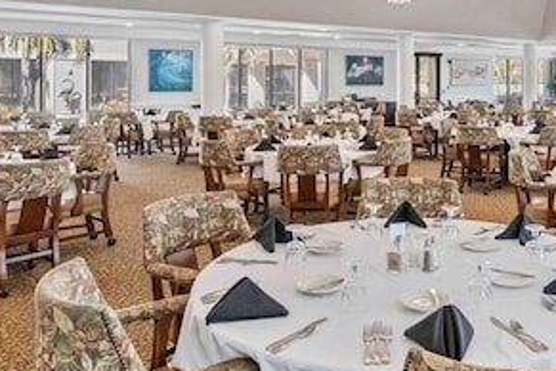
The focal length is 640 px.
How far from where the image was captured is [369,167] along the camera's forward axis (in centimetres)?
694

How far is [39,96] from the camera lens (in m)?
18.1

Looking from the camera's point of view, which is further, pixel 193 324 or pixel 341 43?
pixel 341 43

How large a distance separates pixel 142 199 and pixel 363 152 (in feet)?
11.6

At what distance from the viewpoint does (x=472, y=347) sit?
1.87 metres

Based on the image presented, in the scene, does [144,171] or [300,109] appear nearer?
[144,171]

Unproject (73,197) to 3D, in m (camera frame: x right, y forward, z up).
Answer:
(-1.85, 6.50, -0.08)

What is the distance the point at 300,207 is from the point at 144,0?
21.2 feet

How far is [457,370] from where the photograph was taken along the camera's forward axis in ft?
4.42

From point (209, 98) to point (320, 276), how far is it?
11.6m

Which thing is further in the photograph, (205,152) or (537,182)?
(205,152)

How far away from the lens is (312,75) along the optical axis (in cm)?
2116

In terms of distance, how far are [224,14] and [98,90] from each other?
23.8 feet

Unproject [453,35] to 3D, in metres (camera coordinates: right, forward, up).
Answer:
(4.44, 15.44, 3.80)

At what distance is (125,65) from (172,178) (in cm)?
813

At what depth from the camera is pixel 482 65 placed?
23522 mm

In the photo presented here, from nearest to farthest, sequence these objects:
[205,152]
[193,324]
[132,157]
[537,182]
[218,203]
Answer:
[193,324], [218,203], [537,182], [205,152], [132,157]

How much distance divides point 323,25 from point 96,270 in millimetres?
8976

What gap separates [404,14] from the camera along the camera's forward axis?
1371cm

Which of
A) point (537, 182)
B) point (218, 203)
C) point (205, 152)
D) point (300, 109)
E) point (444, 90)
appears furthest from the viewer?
point (444, 90)

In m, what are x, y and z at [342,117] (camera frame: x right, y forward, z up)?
(1.47, 14.20, 1.52)

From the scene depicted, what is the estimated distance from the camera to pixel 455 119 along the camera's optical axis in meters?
12.8

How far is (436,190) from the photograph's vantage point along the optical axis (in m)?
3.75
